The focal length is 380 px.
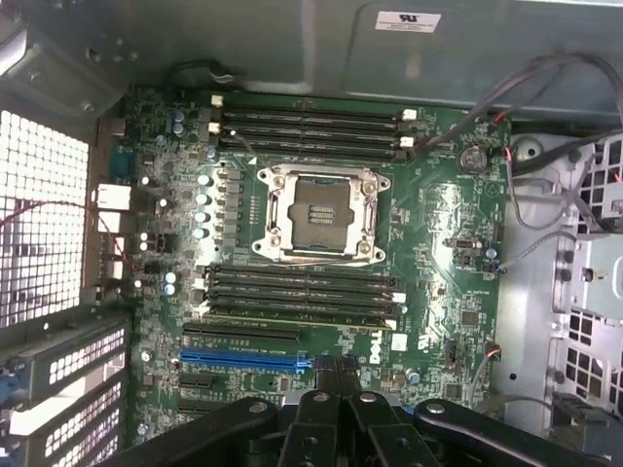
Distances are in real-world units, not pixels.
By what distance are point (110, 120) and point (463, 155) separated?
0.267m

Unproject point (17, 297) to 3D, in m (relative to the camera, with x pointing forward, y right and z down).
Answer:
(0.209, -0.162, 0.033)

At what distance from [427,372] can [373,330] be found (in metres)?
0.055

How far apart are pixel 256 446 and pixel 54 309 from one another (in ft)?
0.693

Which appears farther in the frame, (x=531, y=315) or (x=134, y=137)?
(x=531, y=315)

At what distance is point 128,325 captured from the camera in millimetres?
298

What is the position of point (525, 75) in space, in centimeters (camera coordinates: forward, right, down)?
(20.8, 11.8, -9.0)

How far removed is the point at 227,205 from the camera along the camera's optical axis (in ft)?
0.974

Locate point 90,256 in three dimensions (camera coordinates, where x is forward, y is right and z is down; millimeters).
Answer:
(272, -158, 13)

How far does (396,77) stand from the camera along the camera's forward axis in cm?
26.1

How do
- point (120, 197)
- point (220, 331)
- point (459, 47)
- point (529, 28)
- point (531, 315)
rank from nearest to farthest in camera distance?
point (529, 28)
point (459, 47)
point (120, 197)
point (220, 331)
point (531, 315)

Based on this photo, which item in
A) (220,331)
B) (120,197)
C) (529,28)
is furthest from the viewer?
(220,331)

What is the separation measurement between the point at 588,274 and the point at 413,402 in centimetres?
15.8

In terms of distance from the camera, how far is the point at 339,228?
0.981 feet

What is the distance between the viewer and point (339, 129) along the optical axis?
29.8 centimetres

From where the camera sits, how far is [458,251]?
0.301m

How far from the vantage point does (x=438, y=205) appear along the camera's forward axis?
0.302 m

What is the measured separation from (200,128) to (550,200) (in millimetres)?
291

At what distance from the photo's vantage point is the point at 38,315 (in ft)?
0.742

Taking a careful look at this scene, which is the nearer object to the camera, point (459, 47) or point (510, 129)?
point (459, 47)

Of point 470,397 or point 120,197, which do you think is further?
point 470,397

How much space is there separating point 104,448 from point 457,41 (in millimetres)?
353

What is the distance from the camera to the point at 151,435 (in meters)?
0.305
